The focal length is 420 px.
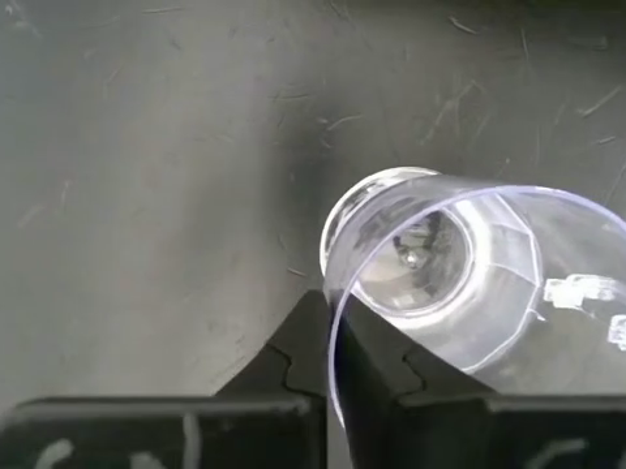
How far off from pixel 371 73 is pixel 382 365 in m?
0.126

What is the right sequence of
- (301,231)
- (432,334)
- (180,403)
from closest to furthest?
(180,403) → (432,334) → (301,231)

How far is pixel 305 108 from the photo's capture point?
6.47 inches

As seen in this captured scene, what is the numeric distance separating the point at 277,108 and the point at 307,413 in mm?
144

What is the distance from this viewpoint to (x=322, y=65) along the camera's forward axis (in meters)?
0.161

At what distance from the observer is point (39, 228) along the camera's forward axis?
0.556ft

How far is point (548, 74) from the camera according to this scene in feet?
0.541

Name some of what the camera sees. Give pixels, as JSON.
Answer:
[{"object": "clear glass cup", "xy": [444, 279]}]

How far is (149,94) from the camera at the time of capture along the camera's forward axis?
16.1 centimetres

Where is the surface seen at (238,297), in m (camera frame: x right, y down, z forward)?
(-0.032, 0.027, 0.179)

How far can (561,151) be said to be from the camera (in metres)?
0.171

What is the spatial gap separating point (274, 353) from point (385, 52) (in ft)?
0.430

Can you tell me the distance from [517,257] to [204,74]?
134mm

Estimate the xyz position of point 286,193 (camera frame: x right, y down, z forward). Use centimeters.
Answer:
(-1.1, -1.7, 17.1)

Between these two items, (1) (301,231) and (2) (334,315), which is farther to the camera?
(1) (301,231)

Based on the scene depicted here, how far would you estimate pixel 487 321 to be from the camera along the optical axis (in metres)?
0.155

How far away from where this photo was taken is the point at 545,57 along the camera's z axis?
0.164m

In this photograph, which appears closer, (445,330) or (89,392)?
(445,330)
